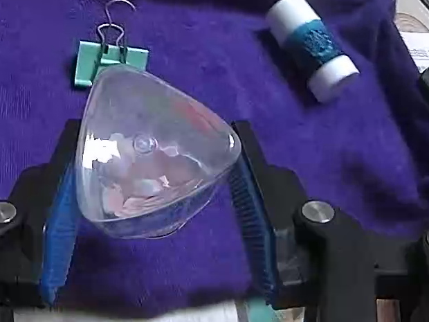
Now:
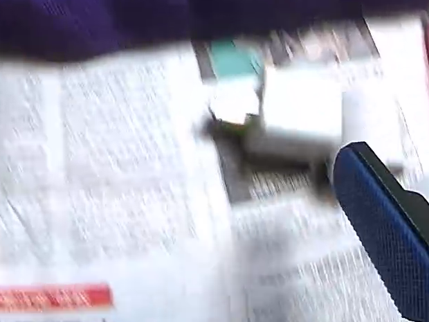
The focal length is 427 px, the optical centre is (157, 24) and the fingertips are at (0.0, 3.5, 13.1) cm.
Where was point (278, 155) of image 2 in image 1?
out of view
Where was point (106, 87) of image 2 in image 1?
out of view
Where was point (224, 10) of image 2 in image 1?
[269, 291]
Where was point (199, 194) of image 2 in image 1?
out of view
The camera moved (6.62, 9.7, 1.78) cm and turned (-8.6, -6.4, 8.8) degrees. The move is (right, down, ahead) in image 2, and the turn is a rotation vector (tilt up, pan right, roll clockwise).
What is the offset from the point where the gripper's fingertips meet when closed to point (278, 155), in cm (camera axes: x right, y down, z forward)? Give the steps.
Match in image 1: out of view, so can't triangulate
Depth: about 14.2 cm
Right of the camera: about 4.3 cm
Down from the camera: about 4.6 cm
From the fingertips = (right, down, depth) - fingertips = (4.3, 4.6, 14.2) - (0.0, 3.5, 13.1) = (4.3, 1.1, 1.1) cm
If I closed now, would that point be between the fingertips? maybe
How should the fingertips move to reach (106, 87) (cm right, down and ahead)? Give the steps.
Match in image 1: out of view, so can't triangulate
Depth: about 16.4 cm
Right of the camera = (x - centre x) * depth / focal length = (106 - 157) * 16.4 / 427 = -2.0 cm
Down from the camera = (y - centre y) * depth / focal length = (87 - 24) * 16.4 / 427 = 2.4 cm
From the fingertips = (right, down, depth) - fingertips = (-2.0, 2.4, 16.4) - (0.0, 3.5, 13.1) = (-2.0, -1.1, 3.3) cm
If I closed now, would that point be between the fingertips? no
